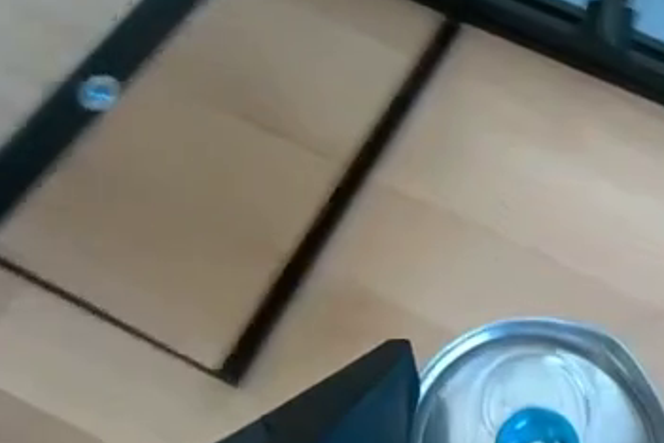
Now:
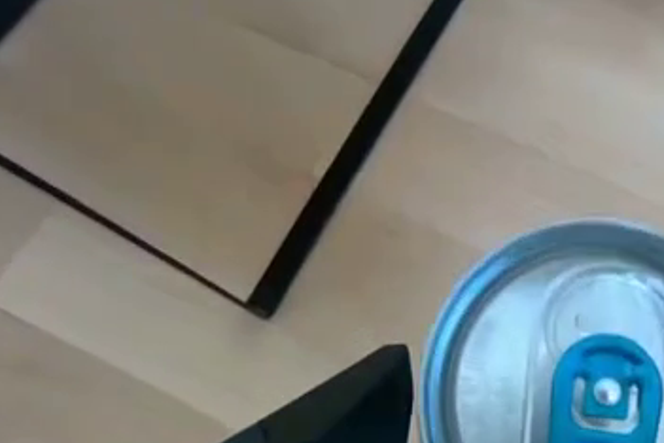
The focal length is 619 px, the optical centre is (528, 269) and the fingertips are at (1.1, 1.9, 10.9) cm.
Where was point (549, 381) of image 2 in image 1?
out of view
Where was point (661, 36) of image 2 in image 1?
[598, 127]
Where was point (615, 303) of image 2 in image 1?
[535, 382]
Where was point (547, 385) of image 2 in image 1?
out of view
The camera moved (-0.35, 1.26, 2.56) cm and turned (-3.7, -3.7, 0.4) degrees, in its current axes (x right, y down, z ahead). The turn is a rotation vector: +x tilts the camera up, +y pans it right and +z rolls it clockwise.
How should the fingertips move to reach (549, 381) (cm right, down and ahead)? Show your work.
Match in image 1: out of view, so can't triangulate
Depth by eye ≈ 9.0 cm
Right of the camera = (x - centre x) · depth / focal length = (549 - 528) · 9.0 / 619 = 0.3 cm
Down from the camera = (y - centre y) · depth / focal length = (381 - 269) · 9.0 / 619 = 1.6 cm
From the fingertips = (right, down, depth) - fingertips = (0.3, 1.6, 9.0) - (1.1, 1.9, 10.9) = (-0.8, -0.3, -1.9) cm
Would the fingertips close on that exact spot? yes
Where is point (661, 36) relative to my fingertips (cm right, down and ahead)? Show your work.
Match in image 1: (598, 127)
Lens distortion: small
Corrected for the turn = (598, 127) rotated by (3.7, 3.7, -0.4) degrees = (639, 82)
Disparity in y = 82 - 36 = 46 px
Pixels from centre = 82 - 269 = -187 px
Depth = (focal length · move down - pixels from centre · move ahead) / disparity = (619 · 1.26 - (-187) · 2.56) / 46 = (779.94 - (-478.72)) / 46 = 1258.66 / 46 = 27.4 cm
Right of the camera = (x - centre x) · depth / focal length = (661 - 528) · 27.4 / 619 = 5.9 cm
Down from the camera = (y - centre y) · depth / focal length = (36 - 269) · 27.4 / 619 = -10.3 cm
From the fingertips = (right, down, depth) - fingertips = (5.9, -10.3, 27.4) - (1.1, 1.9, 10.9) = (4.8, -12.2, 16.5) cm
Would the fingertips close on that exact spot? no
